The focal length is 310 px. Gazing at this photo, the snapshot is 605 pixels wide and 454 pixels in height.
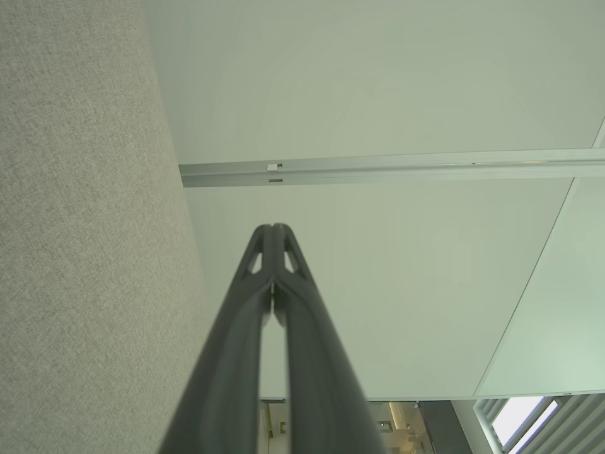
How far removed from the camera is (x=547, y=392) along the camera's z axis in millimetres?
1153

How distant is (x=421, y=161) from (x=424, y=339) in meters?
0.593

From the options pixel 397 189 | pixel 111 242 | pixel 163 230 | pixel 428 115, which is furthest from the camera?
pixel 397 189

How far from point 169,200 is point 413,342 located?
936 mm

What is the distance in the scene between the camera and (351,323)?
0.993 meters

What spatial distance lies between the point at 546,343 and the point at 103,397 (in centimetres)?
123.2

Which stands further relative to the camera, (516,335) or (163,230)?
(516,335)

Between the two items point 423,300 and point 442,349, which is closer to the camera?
point 423,300

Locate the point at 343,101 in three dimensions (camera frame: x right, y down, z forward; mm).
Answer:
(86, -267, 654)

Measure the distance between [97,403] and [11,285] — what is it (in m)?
0.123

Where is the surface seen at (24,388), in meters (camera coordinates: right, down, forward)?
(-0.153, 0.091, 0.148)

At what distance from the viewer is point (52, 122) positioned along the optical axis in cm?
16.6

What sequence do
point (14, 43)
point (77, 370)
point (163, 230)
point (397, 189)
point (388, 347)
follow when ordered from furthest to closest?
point (388, 347)
point (397, 189)
point (163, 230)
point (77, 370)
point (14, 43)

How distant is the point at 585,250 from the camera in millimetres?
856

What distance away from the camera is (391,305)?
951 mm

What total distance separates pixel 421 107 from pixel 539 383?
3.493 ft

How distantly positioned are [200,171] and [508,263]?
0.840 metres

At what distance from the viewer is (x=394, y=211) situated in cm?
79.2

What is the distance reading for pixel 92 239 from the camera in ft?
0.672

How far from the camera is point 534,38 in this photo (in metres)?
0.602

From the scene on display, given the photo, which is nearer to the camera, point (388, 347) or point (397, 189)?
point (397, 189)

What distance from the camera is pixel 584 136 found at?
703 mm

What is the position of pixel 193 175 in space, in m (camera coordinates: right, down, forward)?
(-0.273, -0.130, 0.737)
